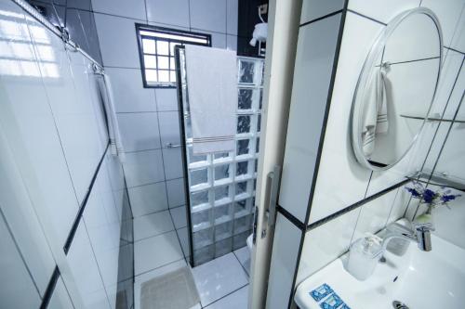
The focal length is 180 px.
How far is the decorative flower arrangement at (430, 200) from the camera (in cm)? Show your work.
Endpoints: (420, 215), (459, 193)
Real span ~ 21.0 cm
Apparent span = sqrt((459 - 420)**2 + (215 - 193)**2) = 45 px
Depth = focal length * real span / apparent span = 180 * 21.0 / 45 = 84.0 cm
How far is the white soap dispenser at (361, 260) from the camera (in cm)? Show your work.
Endpoints: (374, 235), (353, 276)
Real span ~ 18.0 cm
Apparent span = sqrt((374 - 353)**2 + (276 - 235)**2) = 46 px
Depth = focal length * real span / apparent span = 180 * 18.0 / 46 = 70.4 cm
